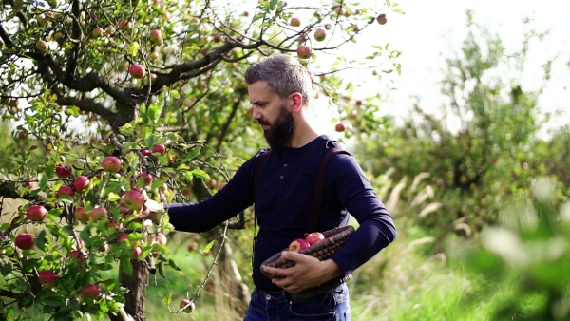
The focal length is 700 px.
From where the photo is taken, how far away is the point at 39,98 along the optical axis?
310 cm

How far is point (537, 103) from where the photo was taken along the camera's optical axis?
896cm

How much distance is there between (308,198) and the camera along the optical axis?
224 centimetres

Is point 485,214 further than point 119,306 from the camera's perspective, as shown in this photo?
Yes

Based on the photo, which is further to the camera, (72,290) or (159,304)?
(159,304)

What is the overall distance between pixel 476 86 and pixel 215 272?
19.6 ft

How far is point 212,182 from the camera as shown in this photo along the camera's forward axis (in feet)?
12.1

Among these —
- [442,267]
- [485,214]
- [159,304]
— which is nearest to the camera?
[159,304]

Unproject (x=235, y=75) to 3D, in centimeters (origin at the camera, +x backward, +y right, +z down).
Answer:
(-479, -34, -58)

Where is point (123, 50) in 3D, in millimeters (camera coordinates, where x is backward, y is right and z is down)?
(-2990, -688, -469)

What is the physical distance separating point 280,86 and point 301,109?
0.35 ft

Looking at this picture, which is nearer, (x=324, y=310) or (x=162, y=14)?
(x=324, y=310)

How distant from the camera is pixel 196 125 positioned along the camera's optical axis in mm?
5004

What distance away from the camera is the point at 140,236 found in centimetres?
195

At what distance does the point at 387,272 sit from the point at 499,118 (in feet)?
12.3

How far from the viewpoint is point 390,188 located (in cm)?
1069

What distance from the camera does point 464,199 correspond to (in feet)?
29.9

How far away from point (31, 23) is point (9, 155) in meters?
0.83

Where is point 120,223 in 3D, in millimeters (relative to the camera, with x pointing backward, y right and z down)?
(-2045, -482, 185)

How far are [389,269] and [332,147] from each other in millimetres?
4052

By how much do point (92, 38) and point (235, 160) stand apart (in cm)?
92

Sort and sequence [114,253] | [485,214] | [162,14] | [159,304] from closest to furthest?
[114,253] → [162,14] → [159,304] → [485,214]

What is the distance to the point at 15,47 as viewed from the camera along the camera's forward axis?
10.5 ft
